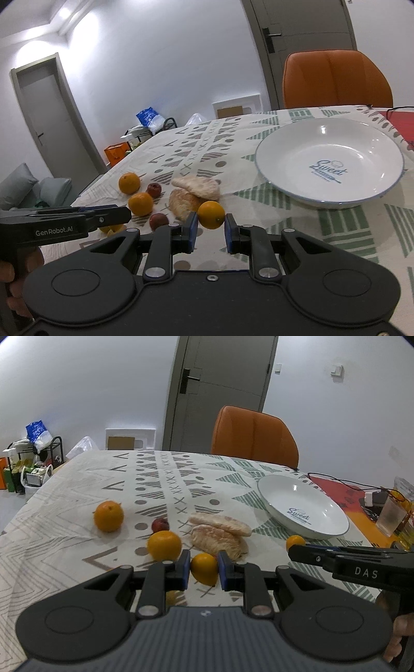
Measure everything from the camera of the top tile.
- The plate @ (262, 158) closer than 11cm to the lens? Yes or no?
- no
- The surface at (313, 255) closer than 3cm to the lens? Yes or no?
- no
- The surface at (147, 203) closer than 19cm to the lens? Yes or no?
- no
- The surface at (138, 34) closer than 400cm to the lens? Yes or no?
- yes
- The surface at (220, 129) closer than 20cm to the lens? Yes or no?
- no
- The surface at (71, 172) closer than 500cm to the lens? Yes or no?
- yes
